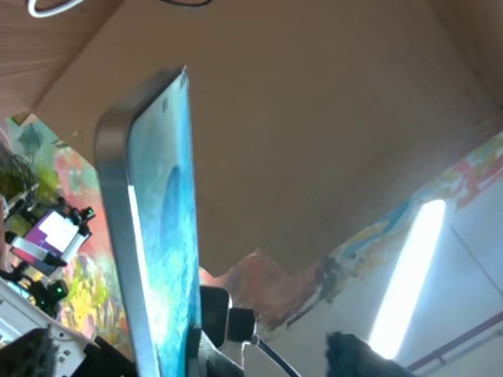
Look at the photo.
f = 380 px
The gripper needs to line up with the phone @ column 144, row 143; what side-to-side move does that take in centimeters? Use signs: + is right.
-1.1

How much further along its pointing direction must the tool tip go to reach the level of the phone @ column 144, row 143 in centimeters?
1.4

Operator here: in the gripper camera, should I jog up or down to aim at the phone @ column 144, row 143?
up

